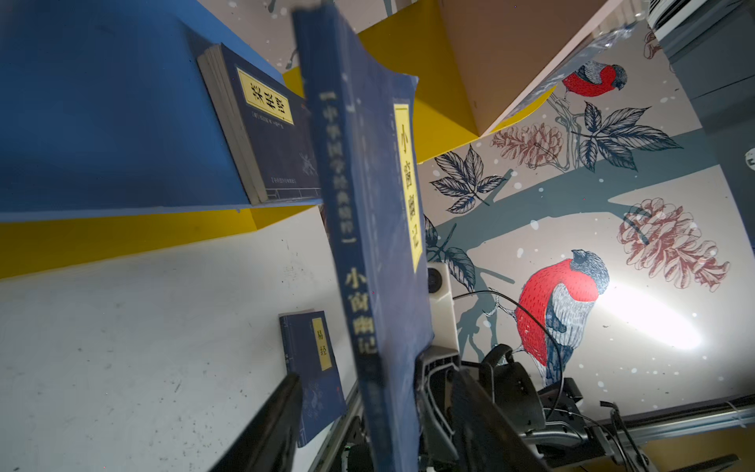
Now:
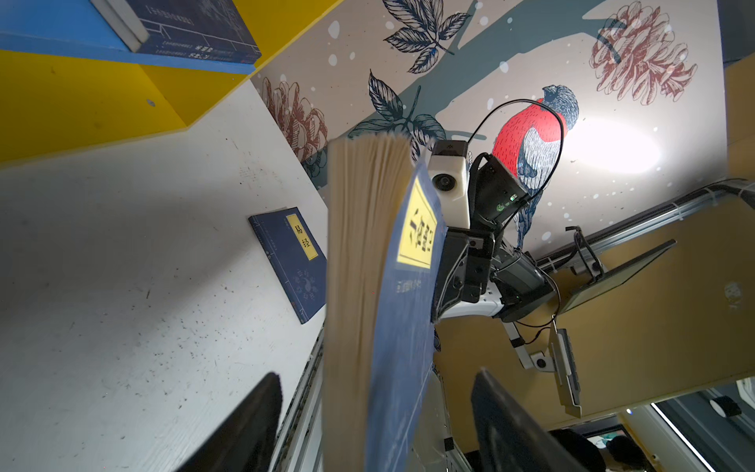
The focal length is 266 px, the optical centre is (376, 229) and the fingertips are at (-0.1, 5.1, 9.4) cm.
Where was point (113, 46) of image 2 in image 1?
[242, 203]
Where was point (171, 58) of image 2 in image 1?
[273, 205]
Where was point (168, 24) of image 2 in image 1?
[281, 187]
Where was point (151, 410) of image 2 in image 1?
out of view
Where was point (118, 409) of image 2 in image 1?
out of view
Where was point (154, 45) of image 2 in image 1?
[267, 202]
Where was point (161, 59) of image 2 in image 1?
[266, 206]
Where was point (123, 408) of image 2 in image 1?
out of view
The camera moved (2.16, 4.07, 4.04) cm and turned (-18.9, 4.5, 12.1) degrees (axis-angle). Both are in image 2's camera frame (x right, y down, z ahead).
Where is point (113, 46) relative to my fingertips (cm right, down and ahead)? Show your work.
In image 1: (242, 203)
Lens distortion: small, but non-square pixels can throw off triangulation
Depth ≈ 16.7 cm
Right of the camera ≈ -16.6 cm
Down from the camera ≈ -10.8 cm
Offset = (right, down, depth) - fingertips = (-16.6, -10.8, 16.7) - (-0.1, 5.1, 9.4) = (-16.5, -15.9, 7.3) cm
Between the fingers? no
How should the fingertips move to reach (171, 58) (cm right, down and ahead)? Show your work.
In image 1: (273, 205)
Lens distortion: small, but non-square pixels can throw off triangulation
Depth ≈ 21.1 cm
Right of the camera ≈ -16.3 cm
Down from the camera ≈ -12.7 cm
Offset = (right, down, depth) - fingertips = (-16.3, -12.7, 21.1) - (-0.1, 5.1, 9.4) = (-16.2, -17.8, 11.7) cm
Between the fingers? no
